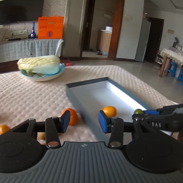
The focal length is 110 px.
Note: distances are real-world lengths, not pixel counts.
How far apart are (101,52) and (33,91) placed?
3356 millimetres

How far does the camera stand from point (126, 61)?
2.99 meters

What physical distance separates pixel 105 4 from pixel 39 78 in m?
3.92

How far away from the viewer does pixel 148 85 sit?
0.50 metres

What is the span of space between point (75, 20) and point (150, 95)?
2.06 m

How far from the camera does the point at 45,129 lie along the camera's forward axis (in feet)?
0.25

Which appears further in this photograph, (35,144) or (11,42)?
(11,42)

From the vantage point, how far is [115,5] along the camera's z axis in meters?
2.05

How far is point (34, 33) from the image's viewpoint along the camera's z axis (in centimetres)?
146.7

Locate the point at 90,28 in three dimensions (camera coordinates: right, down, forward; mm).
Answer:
(-21, -2115, 3120)

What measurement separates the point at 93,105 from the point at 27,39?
1682 millimetres

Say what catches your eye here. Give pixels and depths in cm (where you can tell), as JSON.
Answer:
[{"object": "mandarin", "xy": [72, 116]}, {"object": "green fruit", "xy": [138, 111], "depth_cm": 24.5}]

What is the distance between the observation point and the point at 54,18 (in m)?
1.25

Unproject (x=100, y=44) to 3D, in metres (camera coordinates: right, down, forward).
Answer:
(0.337, -1.575, 3.293)

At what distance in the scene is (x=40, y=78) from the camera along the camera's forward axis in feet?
1.19

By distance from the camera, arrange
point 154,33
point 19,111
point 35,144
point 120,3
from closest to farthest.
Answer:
point 35,144, point 19,111, point 120,3, point 154,33

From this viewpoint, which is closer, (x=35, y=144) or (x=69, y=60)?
(x=35, y=144)

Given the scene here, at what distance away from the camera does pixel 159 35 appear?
123.31 inches
